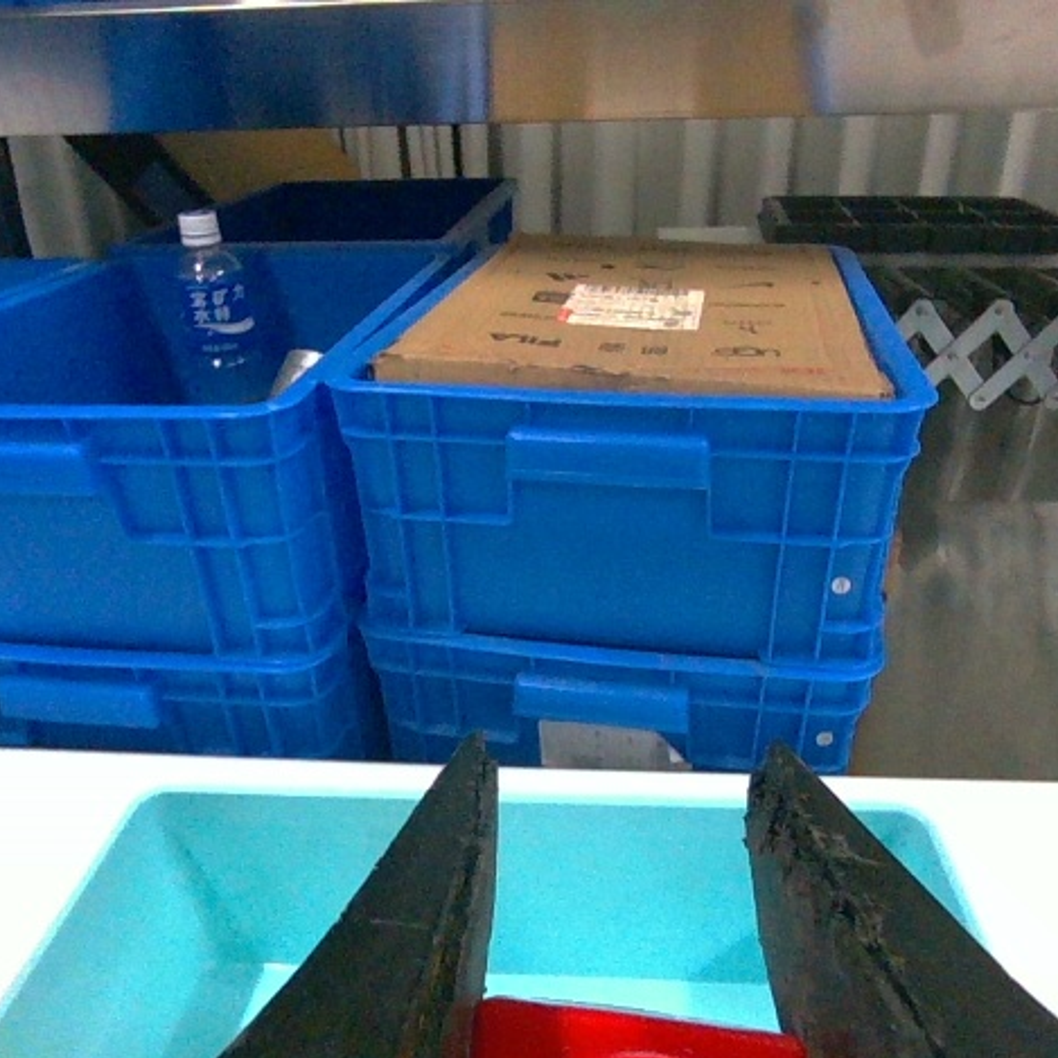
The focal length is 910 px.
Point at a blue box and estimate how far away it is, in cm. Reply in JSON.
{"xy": [682, 524], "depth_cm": 49.0}
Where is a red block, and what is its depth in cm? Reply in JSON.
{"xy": [526, 1043], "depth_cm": 7.8}
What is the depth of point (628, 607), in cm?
52.3
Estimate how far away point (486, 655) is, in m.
0.548
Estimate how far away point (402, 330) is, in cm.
58.4
